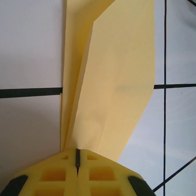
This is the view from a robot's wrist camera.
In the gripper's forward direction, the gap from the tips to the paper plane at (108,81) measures 0.027 metres.
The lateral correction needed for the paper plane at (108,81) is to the right.
